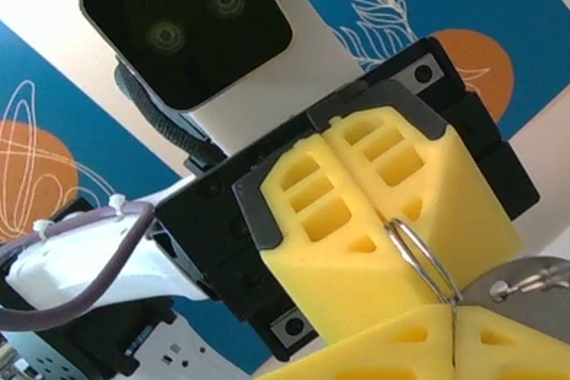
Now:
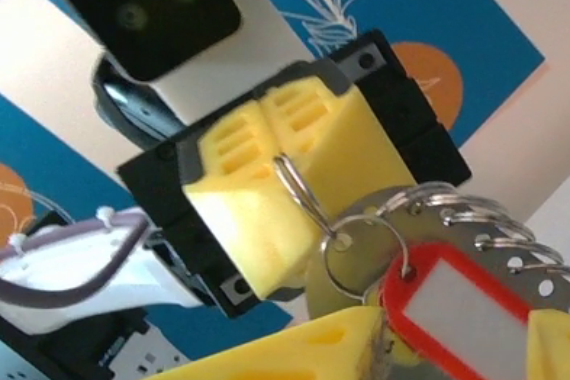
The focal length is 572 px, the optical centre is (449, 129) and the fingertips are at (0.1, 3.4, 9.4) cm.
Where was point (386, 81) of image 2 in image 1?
[446, 98]
